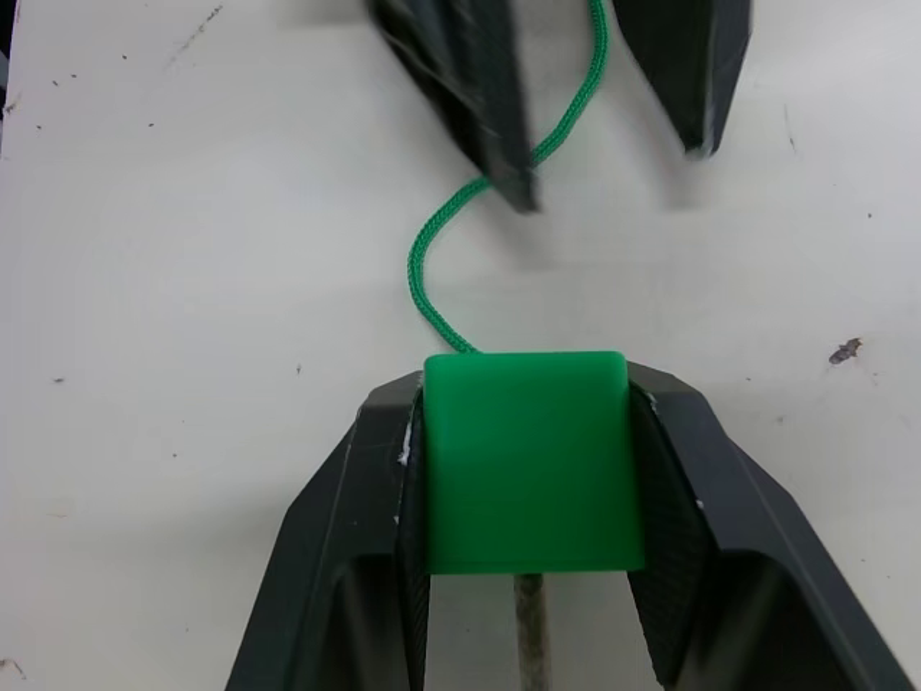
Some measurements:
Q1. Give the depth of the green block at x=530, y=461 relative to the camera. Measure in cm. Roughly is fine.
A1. The camera is 8 cm from the green block at x=530, y=461.

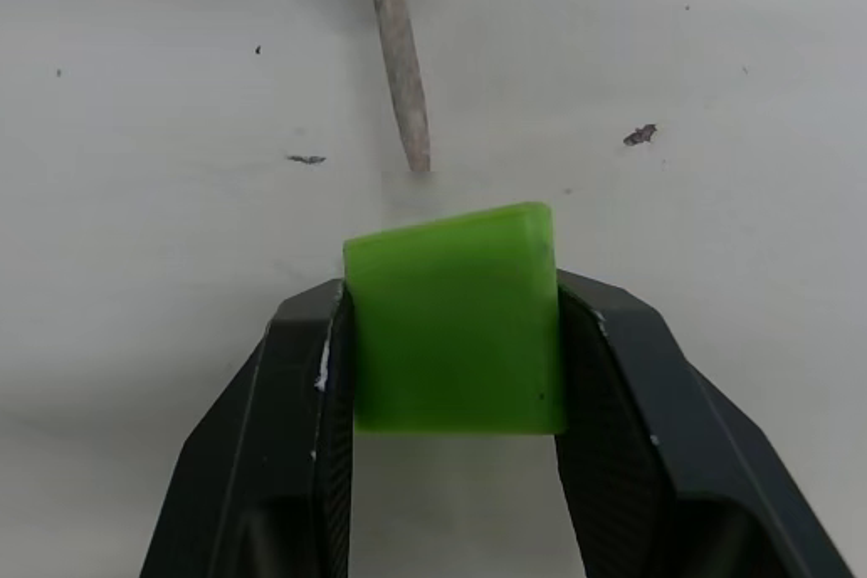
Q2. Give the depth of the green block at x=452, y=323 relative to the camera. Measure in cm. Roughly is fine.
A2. The camera is 8 cm from the green block at x=452, y=323.

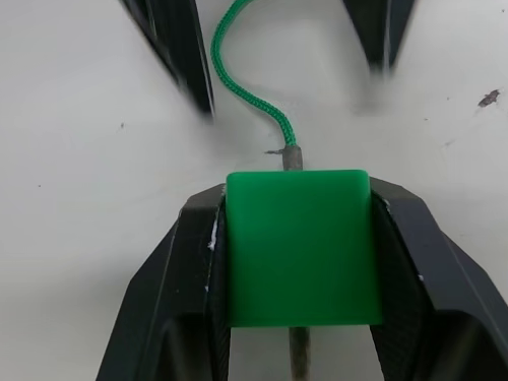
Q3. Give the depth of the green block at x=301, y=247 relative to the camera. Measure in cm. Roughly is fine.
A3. The camera is 8 cm from the green block at x=301, y=247.

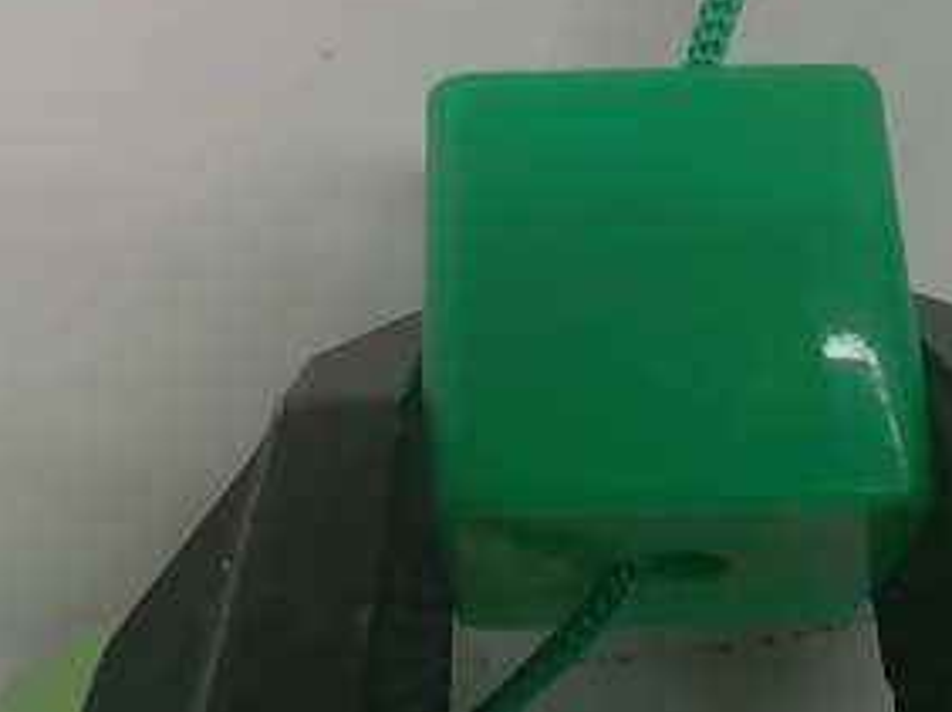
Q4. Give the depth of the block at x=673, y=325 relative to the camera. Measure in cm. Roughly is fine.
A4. The camera is 7 cm from the block at x=673, y=325.

